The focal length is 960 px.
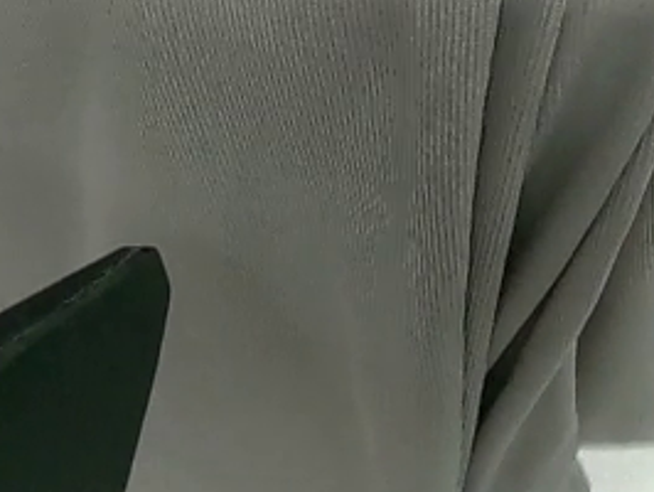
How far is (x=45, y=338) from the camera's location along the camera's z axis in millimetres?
113

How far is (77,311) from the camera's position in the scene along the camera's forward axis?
122 millimetres

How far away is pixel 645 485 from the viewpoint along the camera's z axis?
17.91 inches

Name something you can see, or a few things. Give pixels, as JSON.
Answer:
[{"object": "grey trousers", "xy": [244, 170]}]

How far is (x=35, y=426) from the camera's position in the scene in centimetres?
11.1
